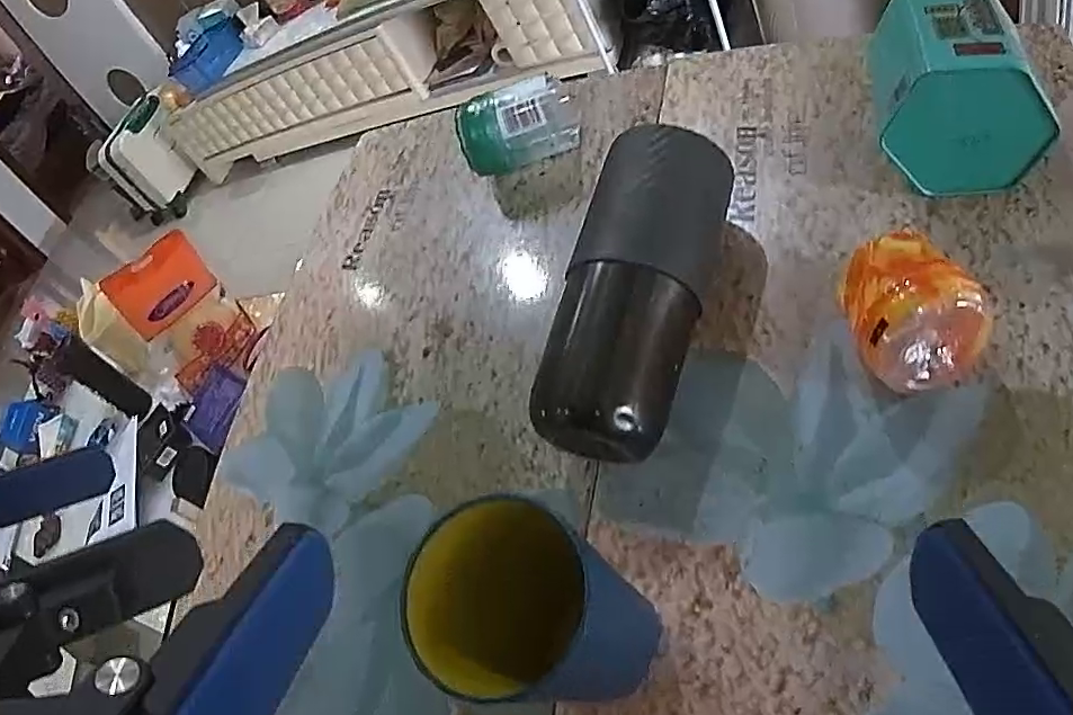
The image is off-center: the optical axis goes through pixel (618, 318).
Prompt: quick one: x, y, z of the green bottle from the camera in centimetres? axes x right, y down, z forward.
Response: (-8.1, -14.6, 48.0)

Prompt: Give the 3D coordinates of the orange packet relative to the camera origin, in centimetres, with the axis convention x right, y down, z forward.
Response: (12.5, -0.7, 28.4)

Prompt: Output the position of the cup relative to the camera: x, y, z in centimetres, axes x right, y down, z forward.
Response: (-4.7, 12.1, 28.4)

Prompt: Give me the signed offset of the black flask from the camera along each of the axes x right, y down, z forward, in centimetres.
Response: (0.0, -1.2, 33.5)

